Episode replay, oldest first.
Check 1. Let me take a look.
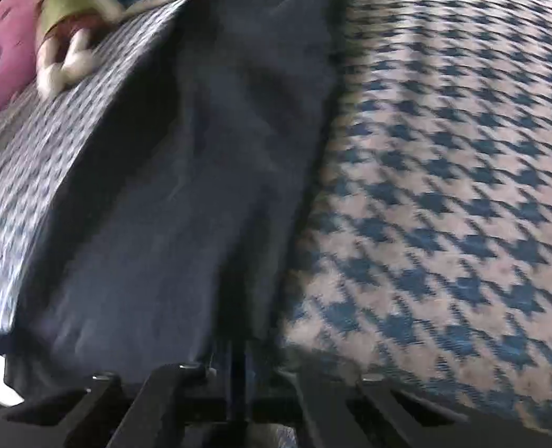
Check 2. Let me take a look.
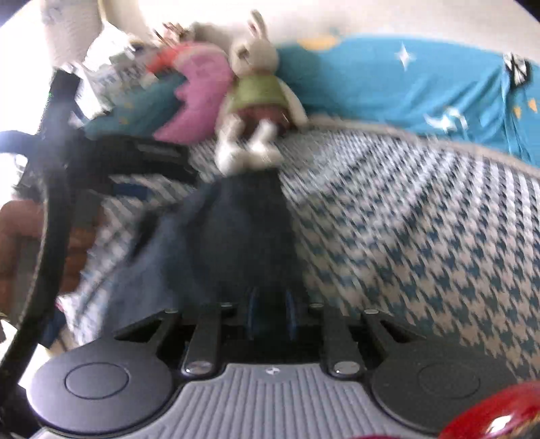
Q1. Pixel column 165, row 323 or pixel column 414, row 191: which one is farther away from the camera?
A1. Pixel column 414, row 191

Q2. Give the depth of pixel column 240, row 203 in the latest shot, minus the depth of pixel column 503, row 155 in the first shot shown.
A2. 7 cm

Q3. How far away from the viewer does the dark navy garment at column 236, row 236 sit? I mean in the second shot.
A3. 21 cm

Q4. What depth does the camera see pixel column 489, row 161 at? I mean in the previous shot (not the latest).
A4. 18 cm

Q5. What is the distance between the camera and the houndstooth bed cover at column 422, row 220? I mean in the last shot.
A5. 21 cm

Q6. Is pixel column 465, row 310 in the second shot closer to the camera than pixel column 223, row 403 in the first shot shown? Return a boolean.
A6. False

